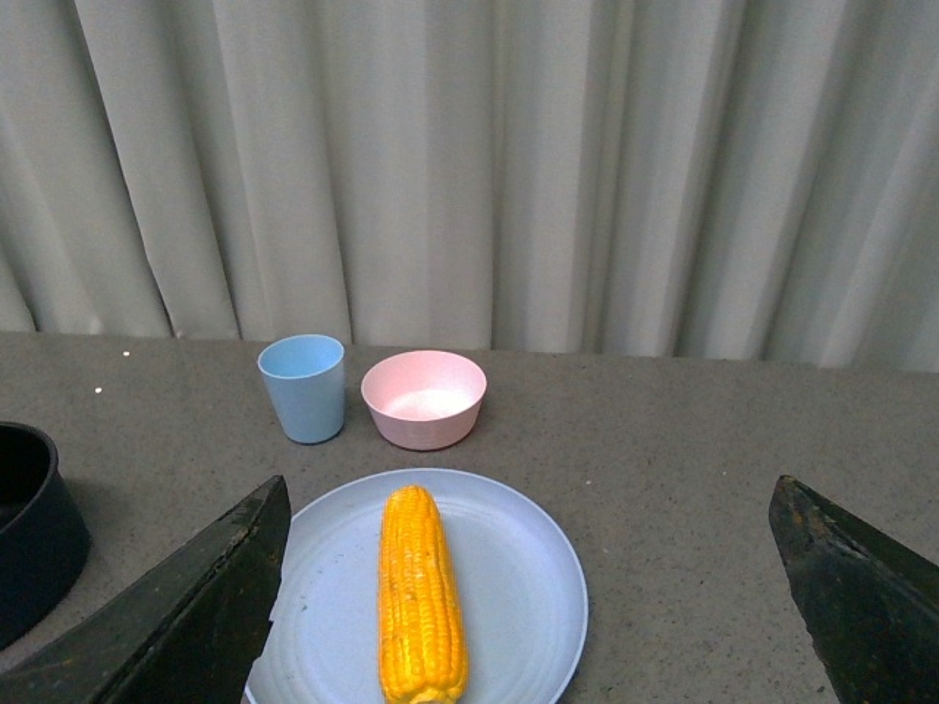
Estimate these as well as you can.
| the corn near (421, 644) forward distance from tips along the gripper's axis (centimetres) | 13 |
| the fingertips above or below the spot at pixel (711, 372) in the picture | below |
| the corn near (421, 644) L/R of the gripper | left |
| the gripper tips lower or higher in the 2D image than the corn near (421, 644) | higher |
